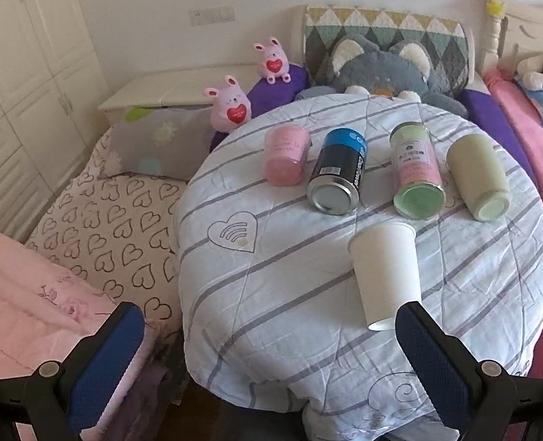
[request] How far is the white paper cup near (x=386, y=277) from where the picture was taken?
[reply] It's about 0.254 m away.
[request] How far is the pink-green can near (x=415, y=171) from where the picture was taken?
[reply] It's about 0.329 m away.
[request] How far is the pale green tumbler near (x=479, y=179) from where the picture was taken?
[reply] It's about 0.317 m away.
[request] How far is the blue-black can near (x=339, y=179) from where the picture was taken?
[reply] It's about 0.339 m away.
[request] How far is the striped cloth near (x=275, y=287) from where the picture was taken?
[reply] It's about 0.320 m away.
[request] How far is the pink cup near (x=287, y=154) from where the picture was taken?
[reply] It's about 0.389 m away.
